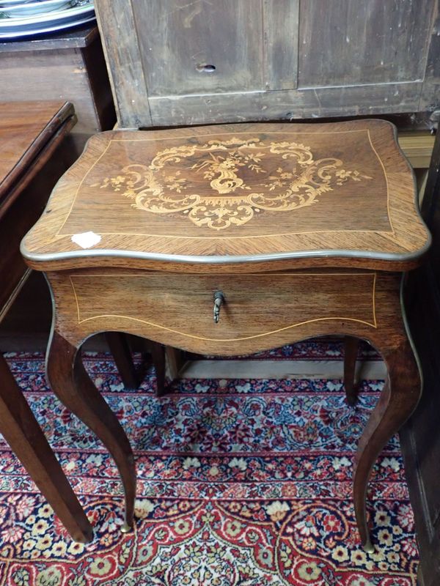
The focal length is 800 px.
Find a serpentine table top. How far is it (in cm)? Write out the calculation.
Location: (235, 199)
Endpoints: (48, 208), (414, 193)
Span in pixels = √((414 − 48)² + (208 − 193)²) = 366 px
Real span ≈ 50.2 cm
Depth = focal length × real span / span in pixels = 800 × 50.2 / 366 = 109.7 cm
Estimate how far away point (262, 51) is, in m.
1.26
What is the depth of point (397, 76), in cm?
126.8
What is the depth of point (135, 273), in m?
1.05
